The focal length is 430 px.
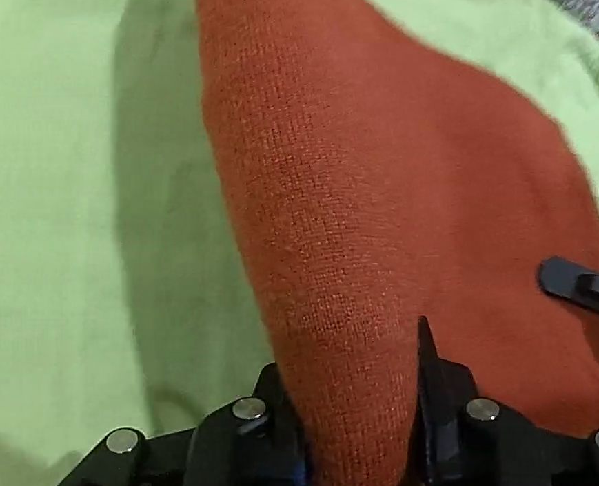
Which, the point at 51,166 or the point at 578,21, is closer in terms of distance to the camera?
the point at 51,166

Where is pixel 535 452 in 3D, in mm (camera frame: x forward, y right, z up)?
(61, 40, -39)

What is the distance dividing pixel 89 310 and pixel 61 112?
67 millimetres

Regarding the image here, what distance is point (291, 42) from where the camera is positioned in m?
0.101

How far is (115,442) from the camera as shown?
0.074 m

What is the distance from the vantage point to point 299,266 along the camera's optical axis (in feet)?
0.295

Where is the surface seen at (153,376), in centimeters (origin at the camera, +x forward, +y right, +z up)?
(12.5, -4.7, -4.2)

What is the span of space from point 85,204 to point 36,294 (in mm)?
33

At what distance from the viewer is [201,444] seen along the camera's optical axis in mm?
73

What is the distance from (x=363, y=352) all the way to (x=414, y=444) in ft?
0.078

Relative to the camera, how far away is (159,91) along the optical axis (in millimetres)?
143

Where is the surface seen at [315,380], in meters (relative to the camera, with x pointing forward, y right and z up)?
(0.085, 0.003, -0.028)

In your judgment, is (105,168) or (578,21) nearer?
(105,168)

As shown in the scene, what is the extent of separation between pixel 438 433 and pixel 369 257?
0.041 m

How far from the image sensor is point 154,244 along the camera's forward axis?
135 millimetres

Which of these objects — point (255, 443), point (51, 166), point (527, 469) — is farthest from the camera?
point (51, 166)

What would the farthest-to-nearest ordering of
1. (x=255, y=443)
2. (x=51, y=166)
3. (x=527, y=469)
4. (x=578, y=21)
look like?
1. (x=578, y=21)
2. (x=51, y=166)
3. (x=255, y=443)
4. (x=527, y=469)

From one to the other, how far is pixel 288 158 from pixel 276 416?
56 mm

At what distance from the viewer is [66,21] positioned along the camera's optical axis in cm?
12.9

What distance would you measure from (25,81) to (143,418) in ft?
0.391

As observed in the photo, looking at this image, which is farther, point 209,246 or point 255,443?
point 209,246

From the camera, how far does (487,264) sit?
7.08 inches

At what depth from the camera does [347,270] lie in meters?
0.090
